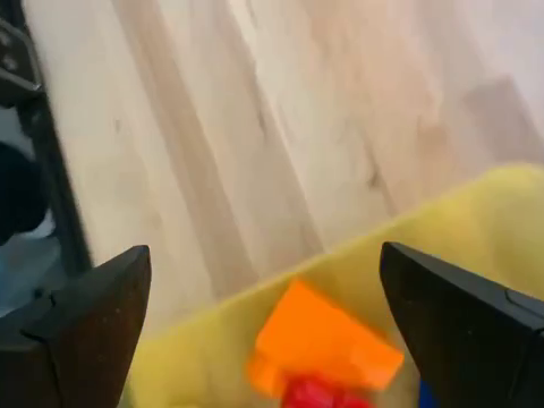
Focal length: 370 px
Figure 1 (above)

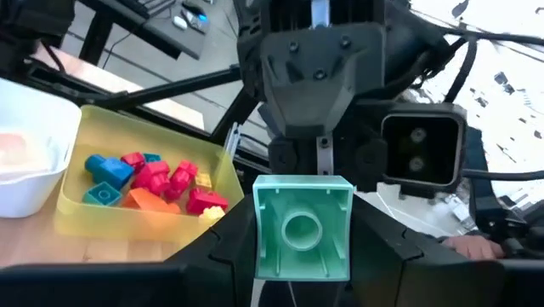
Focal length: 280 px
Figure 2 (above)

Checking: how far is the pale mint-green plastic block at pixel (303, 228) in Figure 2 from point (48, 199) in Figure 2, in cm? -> 37.7 cm
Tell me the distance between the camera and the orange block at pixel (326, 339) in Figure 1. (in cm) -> 18.2 cm
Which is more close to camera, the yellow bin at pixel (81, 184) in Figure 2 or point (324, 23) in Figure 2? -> point (324, 23) in Figure 2
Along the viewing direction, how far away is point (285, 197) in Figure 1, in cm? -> 22.4 cm
